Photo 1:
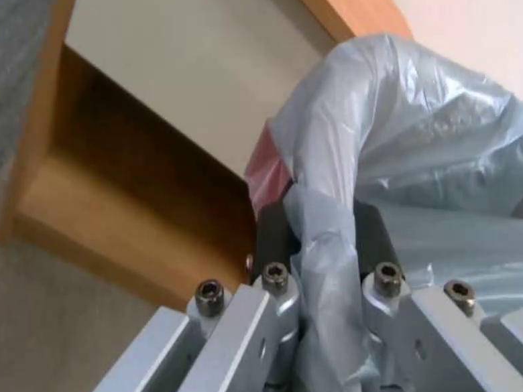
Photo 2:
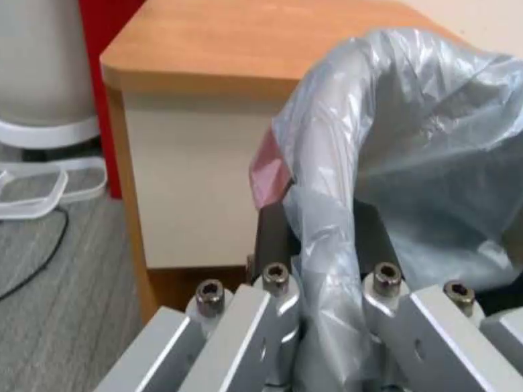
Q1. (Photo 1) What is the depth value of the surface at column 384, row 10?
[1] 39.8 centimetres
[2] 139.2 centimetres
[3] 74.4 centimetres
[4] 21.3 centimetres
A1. [1]

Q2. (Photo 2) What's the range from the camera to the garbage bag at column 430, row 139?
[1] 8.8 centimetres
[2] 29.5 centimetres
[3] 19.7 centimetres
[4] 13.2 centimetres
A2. [4]

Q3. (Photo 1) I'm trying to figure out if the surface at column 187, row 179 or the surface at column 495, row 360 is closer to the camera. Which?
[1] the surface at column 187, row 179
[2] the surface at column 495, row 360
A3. [2]

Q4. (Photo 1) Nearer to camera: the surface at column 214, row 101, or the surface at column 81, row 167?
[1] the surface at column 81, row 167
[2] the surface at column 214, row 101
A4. [2]

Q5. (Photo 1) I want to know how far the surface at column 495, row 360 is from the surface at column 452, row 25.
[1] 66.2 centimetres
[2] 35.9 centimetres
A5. [1]

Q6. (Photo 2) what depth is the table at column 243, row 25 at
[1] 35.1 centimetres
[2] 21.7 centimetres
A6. [1]

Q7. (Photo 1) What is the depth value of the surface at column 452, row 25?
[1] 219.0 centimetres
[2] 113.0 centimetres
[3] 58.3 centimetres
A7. [3]

